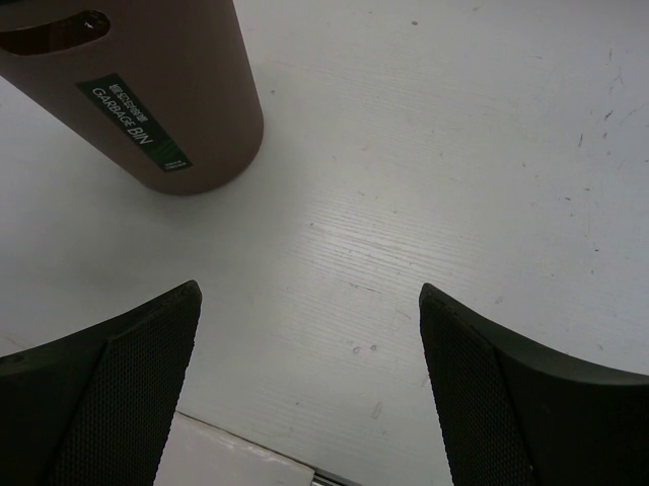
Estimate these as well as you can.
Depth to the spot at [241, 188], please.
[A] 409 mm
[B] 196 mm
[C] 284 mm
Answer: [A]
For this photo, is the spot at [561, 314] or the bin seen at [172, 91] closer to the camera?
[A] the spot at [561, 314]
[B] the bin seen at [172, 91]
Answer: [B]
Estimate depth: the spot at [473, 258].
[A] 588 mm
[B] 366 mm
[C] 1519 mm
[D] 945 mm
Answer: [B]
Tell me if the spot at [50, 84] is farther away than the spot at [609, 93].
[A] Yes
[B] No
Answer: [B]
